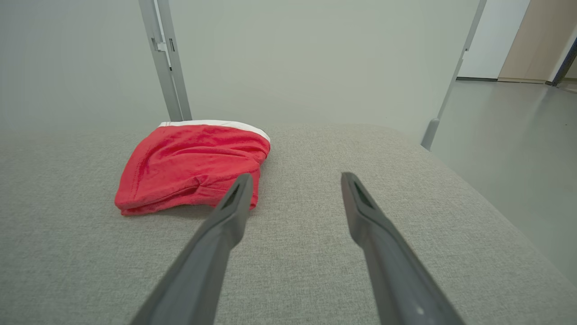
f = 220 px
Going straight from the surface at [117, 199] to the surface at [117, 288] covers 85 millimeters.
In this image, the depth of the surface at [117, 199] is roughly 221 millimeters.
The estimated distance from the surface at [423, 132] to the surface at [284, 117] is 602 millimeters.
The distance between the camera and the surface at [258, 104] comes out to 787 millimeters.
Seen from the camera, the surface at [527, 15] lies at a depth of 2913 millimeters.
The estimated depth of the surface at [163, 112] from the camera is 763 millimeters.
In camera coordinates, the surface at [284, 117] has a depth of 823 millimeters.
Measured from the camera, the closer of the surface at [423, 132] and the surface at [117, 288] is the surface at [117, 288].
